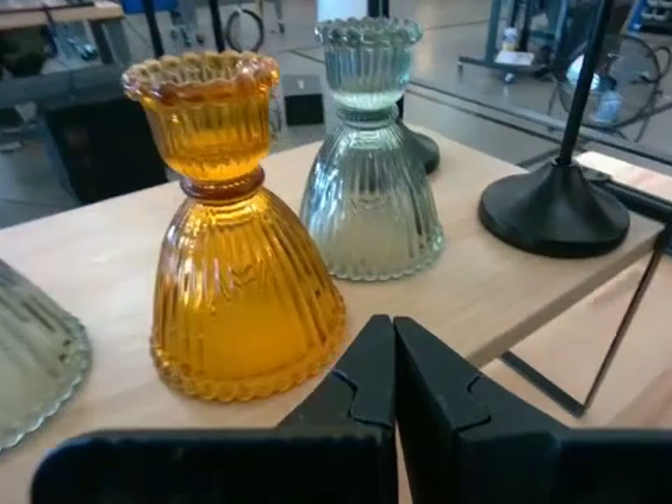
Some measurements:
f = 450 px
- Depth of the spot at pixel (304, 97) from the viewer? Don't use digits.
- three thousand ninety-one millimetres
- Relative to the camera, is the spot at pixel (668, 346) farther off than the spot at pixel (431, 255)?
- yes
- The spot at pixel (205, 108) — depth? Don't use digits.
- one hundred thirteen millimetres
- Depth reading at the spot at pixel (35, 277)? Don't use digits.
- one hundred ninety-nine millimetres
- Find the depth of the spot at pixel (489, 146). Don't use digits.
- two thousand eight hundred fifty-six millimetres
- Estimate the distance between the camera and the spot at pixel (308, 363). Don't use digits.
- one hundred fifty millimetres
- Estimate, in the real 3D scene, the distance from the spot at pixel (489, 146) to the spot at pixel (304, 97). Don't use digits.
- one thousand two hundred sixty-eight millimetres
